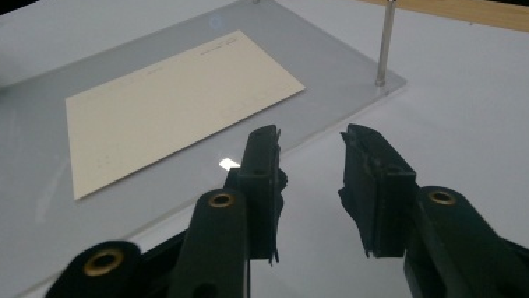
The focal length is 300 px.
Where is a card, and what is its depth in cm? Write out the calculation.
Position in the image: (170, 105)
Edge pixels: (71, 149), (267, 55)
Size in pixels = sqrt((267 - 71)^2 + (149 - 55)^2) = 217 px
Actual size ≈ 18.5 cm
Distance = focal length * actual size / size in pixels = 300 * 18.5 / 217 = 25.6 cm
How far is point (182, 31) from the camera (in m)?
0.354
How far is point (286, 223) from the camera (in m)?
0.174
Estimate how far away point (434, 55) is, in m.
0.269
